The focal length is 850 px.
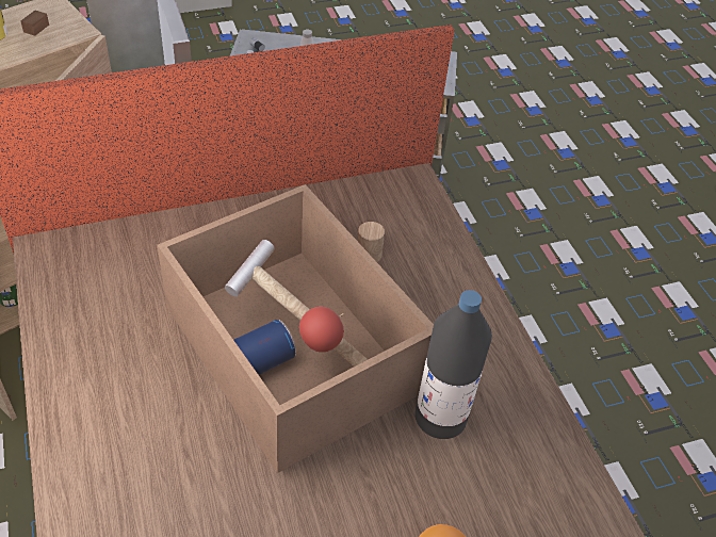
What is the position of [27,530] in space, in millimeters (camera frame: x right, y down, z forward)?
(-840, 665, 2124)

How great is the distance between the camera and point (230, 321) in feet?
5.100

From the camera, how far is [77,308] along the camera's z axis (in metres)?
1.554

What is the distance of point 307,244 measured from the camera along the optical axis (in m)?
1.639

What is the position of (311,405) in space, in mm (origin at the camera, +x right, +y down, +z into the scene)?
(-70, 205, 1274)

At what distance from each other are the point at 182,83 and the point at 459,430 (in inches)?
31.08

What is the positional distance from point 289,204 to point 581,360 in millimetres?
1377

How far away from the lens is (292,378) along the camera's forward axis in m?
1.479

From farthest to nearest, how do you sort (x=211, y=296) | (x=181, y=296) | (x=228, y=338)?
1. (x=211, y=296)
2. (x=181, y=296)
3. (x=228, y=338)

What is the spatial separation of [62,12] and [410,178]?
1039 millimetres

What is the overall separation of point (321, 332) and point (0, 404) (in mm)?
1361

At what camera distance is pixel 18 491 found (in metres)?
2.191

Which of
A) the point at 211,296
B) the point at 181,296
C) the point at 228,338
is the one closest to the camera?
the point at 228,338

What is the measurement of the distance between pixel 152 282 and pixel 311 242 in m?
0.313

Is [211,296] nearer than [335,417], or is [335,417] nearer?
[335,417]

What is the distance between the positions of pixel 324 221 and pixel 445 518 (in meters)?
0.550

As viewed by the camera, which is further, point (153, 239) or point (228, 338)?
point (153, 239)

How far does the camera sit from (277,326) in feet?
4.791

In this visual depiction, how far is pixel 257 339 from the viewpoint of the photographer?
143.9 cm

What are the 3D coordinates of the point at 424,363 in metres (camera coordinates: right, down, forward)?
(0.109, 0.157, 1.408)

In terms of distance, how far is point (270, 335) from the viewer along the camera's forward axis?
1447 mm

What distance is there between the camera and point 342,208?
177.8cm
